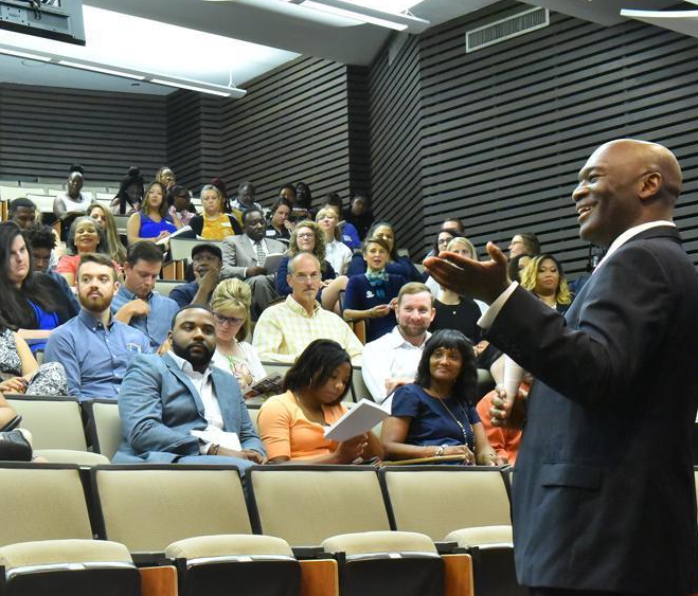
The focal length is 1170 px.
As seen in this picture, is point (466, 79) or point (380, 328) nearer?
point (380, 328)

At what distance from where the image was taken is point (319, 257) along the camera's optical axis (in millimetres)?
6528

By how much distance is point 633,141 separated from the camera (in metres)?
1.76

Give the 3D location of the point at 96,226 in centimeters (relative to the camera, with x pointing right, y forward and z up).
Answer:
(-137, 637, 39)

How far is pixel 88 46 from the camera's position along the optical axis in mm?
13120

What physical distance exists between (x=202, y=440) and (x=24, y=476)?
1084 mm

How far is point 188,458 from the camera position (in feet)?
11.7

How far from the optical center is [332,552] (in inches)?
112

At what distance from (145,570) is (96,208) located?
487cm

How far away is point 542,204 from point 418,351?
183 inches

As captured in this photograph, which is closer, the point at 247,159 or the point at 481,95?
the point at 481,95

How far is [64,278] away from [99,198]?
7.61 meters

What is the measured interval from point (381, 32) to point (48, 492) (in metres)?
9.07

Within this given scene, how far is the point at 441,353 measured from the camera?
429 cm

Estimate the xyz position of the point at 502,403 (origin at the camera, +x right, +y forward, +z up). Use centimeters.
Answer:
(23, 172, -16)

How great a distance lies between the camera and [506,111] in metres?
9.77

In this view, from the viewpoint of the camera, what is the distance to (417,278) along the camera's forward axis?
664cm

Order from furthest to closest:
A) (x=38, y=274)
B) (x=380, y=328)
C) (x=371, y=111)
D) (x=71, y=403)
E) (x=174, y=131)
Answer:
1. (x=174, y=131)
2. (x=371, y=111)
3. (x=380, y=328)
4. (x=38, y=274)
5. (x=71, y=403)

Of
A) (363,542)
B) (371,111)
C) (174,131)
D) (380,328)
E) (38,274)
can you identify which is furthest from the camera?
(174,131)

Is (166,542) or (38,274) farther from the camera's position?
(38,274)

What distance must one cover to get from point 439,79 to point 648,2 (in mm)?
2227

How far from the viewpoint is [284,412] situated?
4.01 metres

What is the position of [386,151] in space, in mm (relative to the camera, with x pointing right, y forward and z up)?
(364, 11474, 1436)
